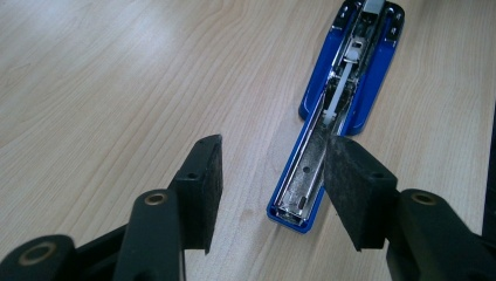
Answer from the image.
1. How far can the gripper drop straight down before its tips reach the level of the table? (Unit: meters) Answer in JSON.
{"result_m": 0.071}
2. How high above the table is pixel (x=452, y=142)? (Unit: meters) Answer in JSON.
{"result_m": 0.000}
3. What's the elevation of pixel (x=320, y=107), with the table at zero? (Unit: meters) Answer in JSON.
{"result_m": 0.032}
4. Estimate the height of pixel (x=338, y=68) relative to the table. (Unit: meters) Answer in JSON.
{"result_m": 0.031}
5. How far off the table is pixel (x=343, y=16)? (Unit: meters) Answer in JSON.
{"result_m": 0.018}
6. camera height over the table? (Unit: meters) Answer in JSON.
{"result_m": 0.177}
